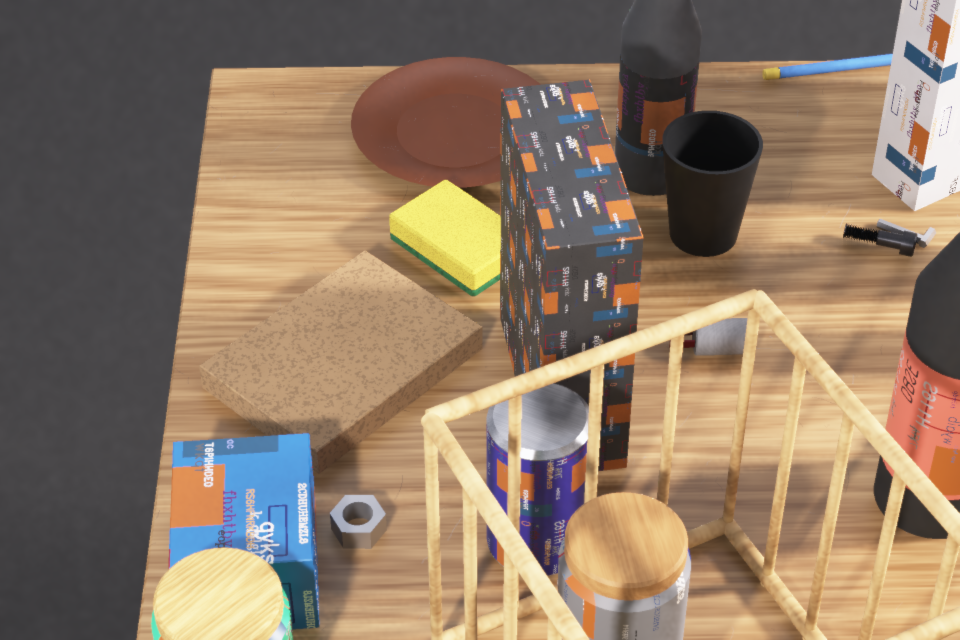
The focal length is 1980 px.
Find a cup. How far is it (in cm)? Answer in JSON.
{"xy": [708, 195], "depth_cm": 145.3}
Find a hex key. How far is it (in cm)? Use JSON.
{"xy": [900, 230], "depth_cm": 151.8}
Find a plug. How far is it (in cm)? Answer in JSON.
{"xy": [718, 338], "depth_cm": 141.6}
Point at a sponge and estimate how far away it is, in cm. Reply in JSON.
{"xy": [451, 236], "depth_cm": 148.6}
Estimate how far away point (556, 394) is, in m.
1.237
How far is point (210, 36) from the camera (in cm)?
323.1
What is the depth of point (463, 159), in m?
1.585
